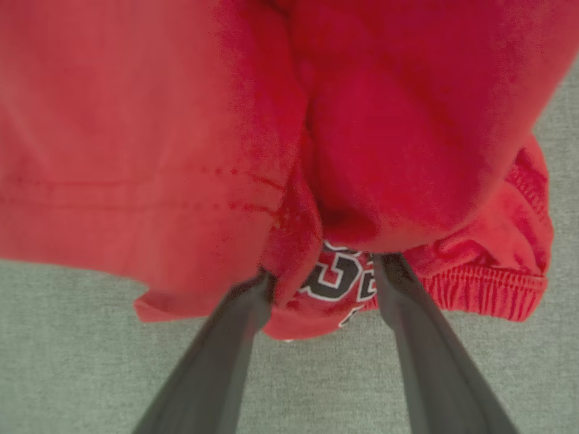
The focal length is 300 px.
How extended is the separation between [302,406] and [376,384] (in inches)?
1.15

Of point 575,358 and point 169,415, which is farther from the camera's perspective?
point 575,358

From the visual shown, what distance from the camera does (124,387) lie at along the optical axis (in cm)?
12.8

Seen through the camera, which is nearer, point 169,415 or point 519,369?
point 169,415

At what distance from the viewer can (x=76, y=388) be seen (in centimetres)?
13.4

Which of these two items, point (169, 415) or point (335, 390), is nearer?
point (169, 415)

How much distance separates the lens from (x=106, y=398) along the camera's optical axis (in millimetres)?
131

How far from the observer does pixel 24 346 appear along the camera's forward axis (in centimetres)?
14.1

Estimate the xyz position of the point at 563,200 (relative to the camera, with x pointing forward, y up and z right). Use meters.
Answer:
(0.093, 0.006, 0.096)

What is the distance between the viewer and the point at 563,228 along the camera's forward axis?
0.304 ft

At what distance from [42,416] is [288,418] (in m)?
0.116

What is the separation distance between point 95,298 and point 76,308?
1.1 centimetres

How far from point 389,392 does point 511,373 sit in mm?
44

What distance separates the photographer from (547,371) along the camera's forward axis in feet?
0.309

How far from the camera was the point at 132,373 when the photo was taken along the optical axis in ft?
0.416

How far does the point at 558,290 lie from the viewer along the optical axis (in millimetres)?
94

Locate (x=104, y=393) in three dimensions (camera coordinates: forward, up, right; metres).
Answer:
(0.131, -0.074, -0.078)
